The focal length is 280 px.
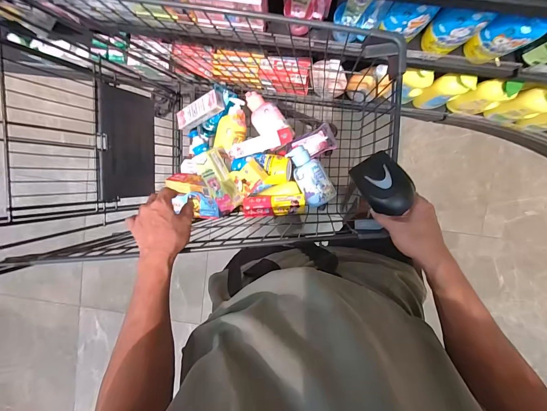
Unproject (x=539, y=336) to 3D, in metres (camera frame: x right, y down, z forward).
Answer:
(1.235, 0.604, 1.310)

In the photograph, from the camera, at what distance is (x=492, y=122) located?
1046 millimetres

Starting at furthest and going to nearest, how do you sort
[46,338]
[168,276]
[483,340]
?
[46,338] > [168,276] > [483,340]

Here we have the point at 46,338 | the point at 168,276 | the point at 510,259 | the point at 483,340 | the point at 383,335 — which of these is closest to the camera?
the point at 383,335

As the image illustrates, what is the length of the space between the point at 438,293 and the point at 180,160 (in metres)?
0.746

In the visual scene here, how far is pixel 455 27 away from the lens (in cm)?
60.6

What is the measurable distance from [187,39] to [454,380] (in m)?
1.112

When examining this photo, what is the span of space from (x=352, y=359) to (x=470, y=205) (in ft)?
4.118

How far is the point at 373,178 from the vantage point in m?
0.428

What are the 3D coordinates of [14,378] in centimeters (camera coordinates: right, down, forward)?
(-130.9, 87.4, 143.0)

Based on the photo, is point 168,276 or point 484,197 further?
point 484,197

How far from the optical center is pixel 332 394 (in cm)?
23.3

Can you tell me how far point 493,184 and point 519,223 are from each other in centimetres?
20.5

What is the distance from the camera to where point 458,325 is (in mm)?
355

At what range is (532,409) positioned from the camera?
0.294 metres

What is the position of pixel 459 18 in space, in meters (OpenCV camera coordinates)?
(0.391, -0.391, 0.593)

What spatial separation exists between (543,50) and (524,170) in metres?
0.680

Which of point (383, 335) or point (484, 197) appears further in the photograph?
point (484, 197)

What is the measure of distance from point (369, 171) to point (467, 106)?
77.5 cm

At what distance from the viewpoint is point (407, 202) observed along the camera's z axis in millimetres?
414

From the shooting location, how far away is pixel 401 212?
1.370 ft

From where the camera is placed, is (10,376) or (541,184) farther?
(10,376)

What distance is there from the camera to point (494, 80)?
82.1 centimetres
